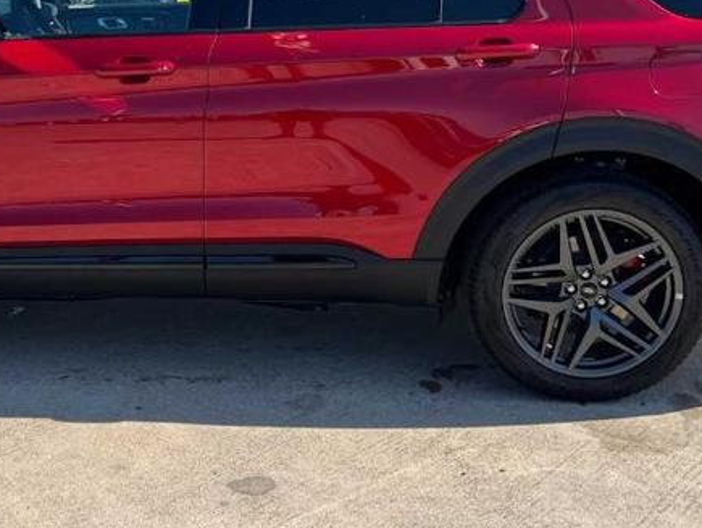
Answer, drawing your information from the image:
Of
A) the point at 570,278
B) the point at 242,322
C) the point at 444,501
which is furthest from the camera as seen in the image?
the point at 242,322

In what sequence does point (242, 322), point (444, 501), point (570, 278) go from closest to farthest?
point (444, 501) → point (570, 278) → point (242, 322)

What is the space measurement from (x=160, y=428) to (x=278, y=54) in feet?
4.13

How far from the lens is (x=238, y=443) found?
3.33 meters

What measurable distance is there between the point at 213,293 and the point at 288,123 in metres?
0.65

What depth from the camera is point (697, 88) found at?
3.50 metres

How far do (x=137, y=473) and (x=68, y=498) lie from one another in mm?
232

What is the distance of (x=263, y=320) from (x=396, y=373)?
0.69 meters

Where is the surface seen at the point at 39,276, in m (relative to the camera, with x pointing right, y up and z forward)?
(-1.05, -0.05, 3.48)

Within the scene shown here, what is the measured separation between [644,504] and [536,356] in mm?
705

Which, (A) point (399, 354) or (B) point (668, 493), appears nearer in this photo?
(B) point (668, 493)

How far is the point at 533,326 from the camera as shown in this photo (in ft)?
12.3

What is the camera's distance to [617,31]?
3459mm

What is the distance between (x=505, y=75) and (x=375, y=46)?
43cm

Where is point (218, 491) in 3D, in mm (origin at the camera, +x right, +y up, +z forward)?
(-381, -646, 3049)

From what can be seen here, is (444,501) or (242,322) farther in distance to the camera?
(242,322)

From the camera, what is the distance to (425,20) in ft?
11.2

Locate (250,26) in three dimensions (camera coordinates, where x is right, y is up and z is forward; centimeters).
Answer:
(-32, 77, 337)

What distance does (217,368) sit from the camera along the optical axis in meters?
3.87

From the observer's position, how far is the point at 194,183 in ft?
11.2

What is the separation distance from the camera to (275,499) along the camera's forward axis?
3.03 m

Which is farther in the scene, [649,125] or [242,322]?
[242,322]

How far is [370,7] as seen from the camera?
342 centimetres
